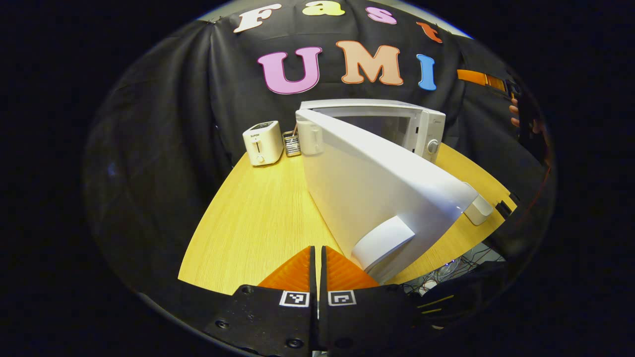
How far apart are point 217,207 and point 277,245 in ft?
0.812

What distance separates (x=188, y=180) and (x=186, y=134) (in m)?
0.234

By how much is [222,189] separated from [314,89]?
0.623 metres

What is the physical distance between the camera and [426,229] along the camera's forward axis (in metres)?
0.080

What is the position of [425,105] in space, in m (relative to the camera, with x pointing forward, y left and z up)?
(0.641, -0.613, 0.500)

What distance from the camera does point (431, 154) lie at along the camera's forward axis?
1.194 ft

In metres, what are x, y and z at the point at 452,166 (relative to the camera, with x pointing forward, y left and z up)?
(0.461, -0.539, 0.076)

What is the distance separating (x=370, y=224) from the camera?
14.2 centimetres

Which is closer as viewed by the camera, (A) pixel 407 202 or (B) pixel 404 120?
(A) pixel 407 202

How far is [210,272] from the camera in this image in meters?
0.216

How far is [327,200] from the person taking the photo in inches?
10.49

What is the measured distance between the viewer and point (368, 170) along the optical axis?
12.7 centimetres

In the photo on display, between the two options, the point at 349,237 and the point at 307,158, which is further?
the point at 307,158

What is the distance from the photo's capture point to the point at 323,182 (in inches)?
10.11

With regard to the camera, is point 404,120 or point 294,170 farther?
point 294,170

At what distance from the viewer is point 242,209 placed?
0.387 metres

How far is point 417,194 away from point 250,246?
1.047 ft

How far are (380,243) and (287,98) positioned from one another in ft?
2.521

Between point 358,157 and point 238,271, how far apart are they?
30.3cm

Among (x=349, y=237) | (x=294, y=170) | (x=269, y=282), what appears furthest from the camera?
(x=294, y=170)

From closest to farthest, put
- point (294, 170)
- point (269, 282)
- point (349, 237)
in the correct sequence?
1. point (269, 282)
2. point (349, 237)
3. point (294, 170)

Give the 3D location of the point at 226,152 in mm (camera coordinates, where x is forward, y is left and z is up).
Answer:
(764, 505, 193)

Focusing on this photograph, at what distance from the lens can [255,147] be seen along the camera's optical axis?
0.544m
